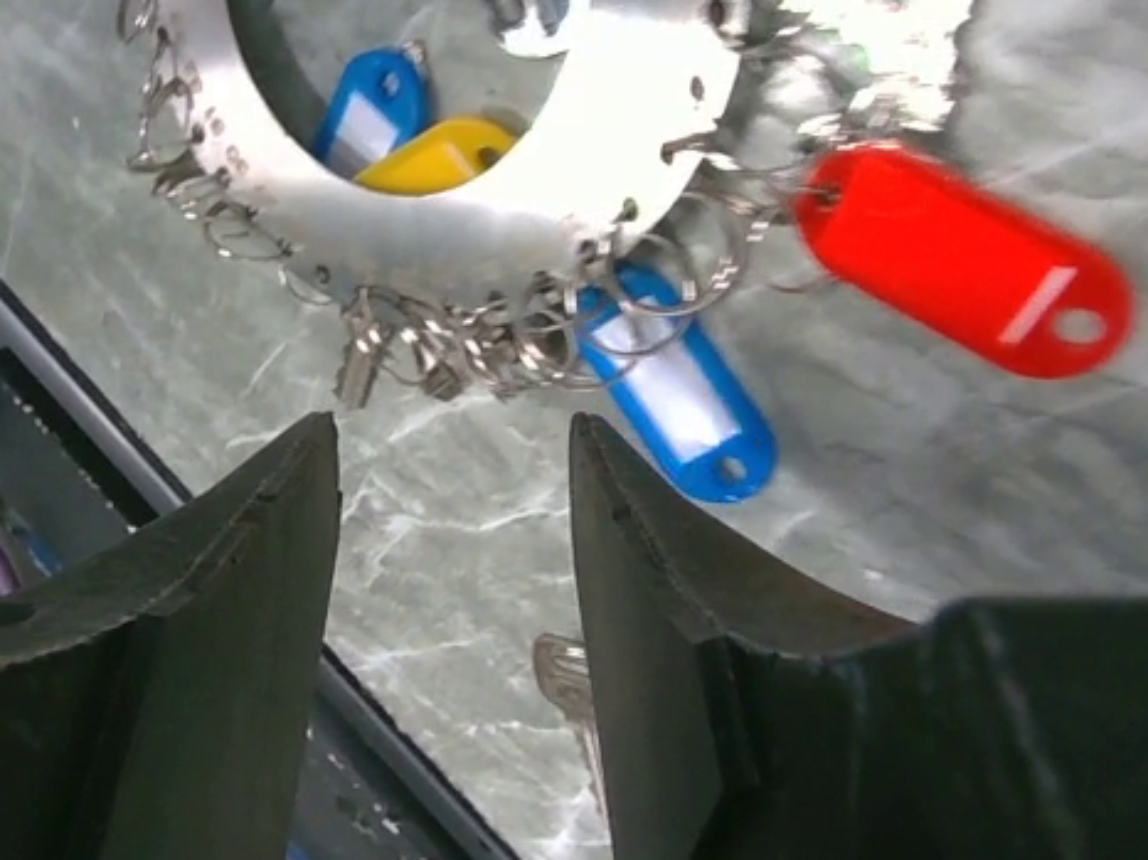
<question>If the red key @ (1011, 284) were nudged slightly to the right from the camera's view, would the red key @ (1011, 284) and the yellow-headed key @ (452, 154) end up further apart or closer together?</question>
<answer>Further apart</answer>
<question>Suppose the yellow-headed key @ (452, 154) exactly fills one box and the red key @ (1011, 284) exactly fills another. Which box holds the yellow-headed key @ (452, 154), the smaller box or the bigger box?</question>
<answer>The smaller box</answer>
<question>Should a gripper that must stay clear of the red key @ (1011, 284) avoid moving right from the yellow-headed key @ (452, 154), as seen by the camera?</question>
<answer>Yes</answer>
<question>Is the statement that the red key @ (1011, 284) outsizes the yellow-headed key @ (452, 154) in real life untrue?</question>
<answer>No</answer>
<question>Tearing strips off a print of this image starting at its bottom, which of the red key @ (1011, 284) or the blue key @ (698, 420) is torn away first?</question>
<answer>The blue key</answer>
